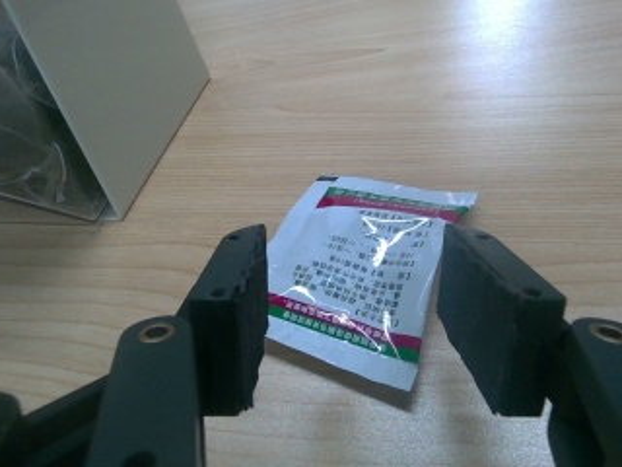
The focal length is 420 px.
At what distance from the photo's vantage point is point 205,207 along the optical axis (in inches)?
7.96

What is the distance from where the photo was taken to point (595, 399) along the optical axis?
0.05 meters

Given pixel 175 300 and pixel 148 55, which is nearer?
pixel 175 300

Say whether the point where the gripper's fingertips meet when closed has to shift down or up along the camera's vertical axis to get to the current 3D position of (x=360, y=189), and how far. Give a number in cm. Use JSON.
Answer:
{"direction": "up", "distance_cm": 2.5}

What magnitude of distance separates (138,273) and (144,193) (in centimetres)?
5.2

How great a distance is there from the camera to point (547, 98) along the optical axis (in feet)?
0.64

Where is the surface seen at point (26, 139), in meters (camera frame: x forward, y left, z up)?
(0.172, 0.116, 0.038)

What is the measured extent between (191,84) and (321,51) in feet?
0.28

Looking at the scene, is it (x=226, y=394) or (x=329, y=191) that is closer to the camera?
(x=226, y=394)

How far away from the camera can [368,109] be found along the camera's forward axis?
0.22m

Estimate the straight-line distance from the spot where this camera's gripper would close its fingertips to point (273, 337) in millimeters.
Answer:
47

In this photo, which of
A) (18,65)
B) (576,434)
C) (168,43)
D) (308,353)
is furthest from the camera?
(168,43)

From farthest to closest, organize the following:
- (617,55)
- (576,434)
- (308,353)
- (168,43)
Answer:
1. (168,43)
2. (617,55)
3. (308,353)
4. (576,434)

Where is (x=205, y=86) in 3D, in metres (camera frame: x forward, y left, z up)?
(0.276, 0.069, 0.096)

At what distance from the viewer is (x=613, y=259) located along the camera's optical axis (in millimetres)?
139

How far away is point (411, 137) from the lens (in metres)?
0.20

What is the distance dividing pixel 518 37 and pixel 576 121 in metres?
0.08

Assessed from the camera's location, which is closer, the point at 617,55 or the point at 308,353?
the point at 308,353

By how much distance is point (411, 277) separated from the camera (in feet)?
0.46

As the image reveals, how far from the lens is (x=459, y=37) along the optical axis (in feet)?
0.80

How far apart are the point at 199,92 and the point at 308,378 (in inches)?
7.95

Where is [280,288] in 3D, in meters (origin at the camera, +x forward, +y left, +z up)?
(0.150, 0.011, -0.020)

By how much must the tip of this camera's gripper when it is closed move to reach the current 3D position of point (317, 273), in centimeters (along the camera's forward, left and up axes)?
(3.7, 0.8, -0.8)

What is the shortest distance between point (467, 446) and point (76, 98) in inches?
7.77

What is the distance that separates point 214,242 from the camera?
0.19 meters

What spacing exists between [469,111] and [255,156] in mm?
107

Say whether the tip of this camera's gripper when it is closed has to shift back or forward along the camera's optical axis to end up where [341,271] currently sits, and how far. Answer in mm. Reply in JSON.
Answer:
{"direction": "forward", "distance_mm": 36}
